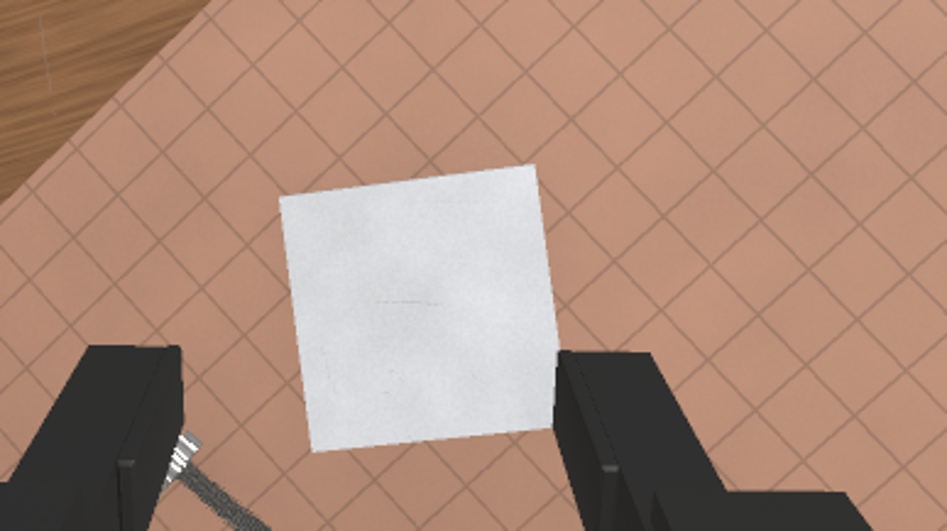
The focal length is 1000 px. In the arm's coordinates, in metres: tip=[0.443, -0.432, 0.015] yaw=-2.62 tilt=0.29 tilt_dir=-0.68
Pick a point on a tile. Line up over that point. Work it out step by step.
Tile: pixel (422, 309)
Where the gripper would land: (401, 312)
Gap right in the picture: about 0.005 m
Gap up in the picture: about 0.001 m
Picture right, in the arm's axes = (cos(yaw), sin(yaw)) = (cos(-2.62), sin(-2.62)) = (-0.867, -0.498)
Picture up, in the arm's axes = (-sin(yaw), cos(yaw)) = (0.498, -0.867)
Move = gap right * picture right + gap up * picture up = 0.005 * (-0.867, -0.498) + 0.001 * (0.498, -0.867) = (-0.004, -0.003) m
Target = tip + move = (0.443, -0.432) + (-0.004, -0.003) = (0.439, -0.435) m
Length of the move = sqrt((-0.004)^2 + (-0.003)^2) = 0.005 m
Lined up already (within 0.02 m)? 0.005 < 0.02, so yes
